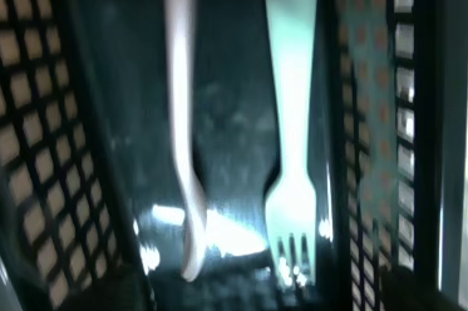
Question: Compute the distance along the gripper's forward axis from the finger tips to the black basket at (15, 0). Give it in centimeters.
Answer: 5.7

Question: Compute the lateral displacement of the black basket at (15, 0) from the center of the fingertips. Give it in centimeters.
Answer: left: 7.1

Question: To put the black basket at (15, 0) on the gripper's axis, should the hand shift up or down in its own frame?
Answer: up

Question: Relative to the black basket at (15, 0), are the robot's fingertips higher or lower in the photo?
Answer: lower

